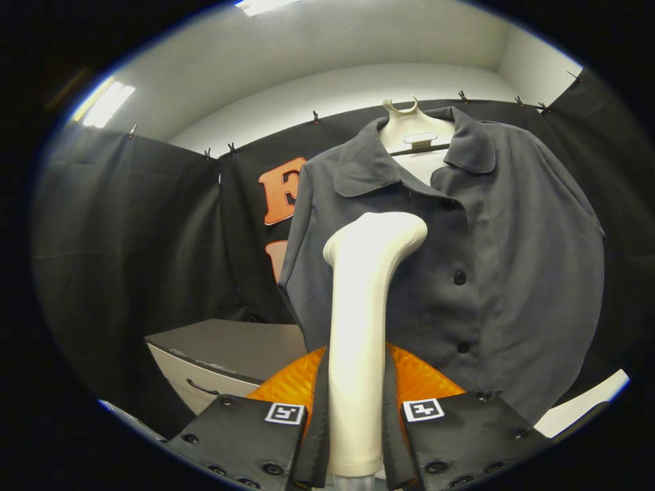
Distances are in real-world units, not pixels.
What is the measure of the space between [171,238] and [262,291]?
55.5 cm

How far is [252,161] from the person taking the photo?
1163 mm

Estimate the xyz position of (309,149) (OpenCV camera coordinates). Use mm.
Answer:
(-104, -563, 1041)

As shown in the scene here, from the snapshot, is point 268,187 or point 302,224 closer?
point 302,224

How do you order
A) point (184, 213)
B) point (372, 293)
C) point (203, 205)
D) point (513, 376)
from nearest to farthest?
1. point (372, 293)
2. point (513, 376)
3. point (184, 213)
4. point (203, 205)

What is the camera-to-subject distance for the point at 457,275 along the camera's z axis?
0.21 meters

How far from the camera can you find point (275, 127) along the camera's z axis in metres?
1.41

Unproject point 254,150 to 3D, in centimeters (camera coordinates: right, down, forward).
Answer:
(-45.2, -65.0, 117.8)

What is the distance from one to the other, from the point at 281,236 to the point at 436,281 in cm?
90.0

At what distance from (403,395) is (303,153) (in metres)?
1.17

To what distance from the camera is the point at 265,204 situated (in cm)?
109.4

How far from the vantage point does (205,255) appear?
1021 mm

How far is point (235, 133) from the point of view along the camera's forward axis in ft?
5.12

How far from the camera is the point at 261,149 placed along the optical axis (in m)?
1.16

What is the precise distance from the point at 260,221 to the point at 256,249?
16.4cm

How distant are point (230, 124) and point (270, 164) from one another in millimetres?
1107

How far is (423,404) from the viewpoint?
0.05 metres

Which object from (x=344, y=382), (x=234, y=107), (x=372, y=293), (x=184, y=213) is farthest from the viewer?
(x=234, y=107)

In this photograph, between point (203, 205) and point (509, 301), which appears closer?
point (509, 301)

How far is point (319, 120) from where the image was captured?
3.466ft

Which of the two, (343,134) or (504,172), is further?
(343,134)

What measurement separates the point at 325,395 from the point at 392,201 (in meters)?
0.24

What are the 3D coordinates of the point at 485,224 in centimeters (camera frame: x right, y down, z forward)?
(17.8, -3.1, 20.8)
